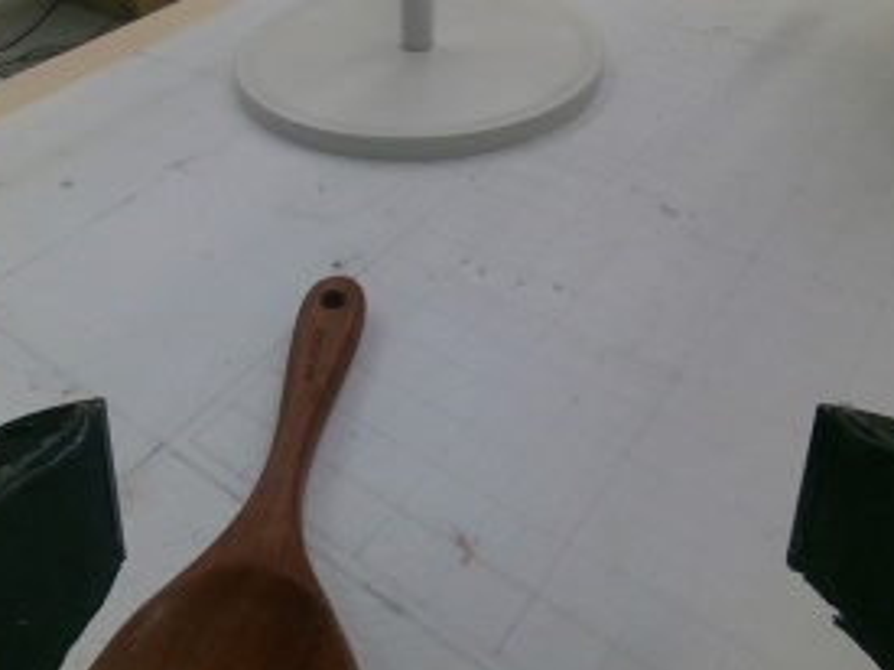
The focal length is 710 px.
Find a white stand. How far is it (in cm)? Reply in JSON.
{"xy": [486, 79], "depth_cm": 37.8}
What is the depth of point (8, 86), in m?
0.421
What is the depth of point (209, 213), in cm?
32.1
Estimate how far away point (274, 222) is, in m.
0.313
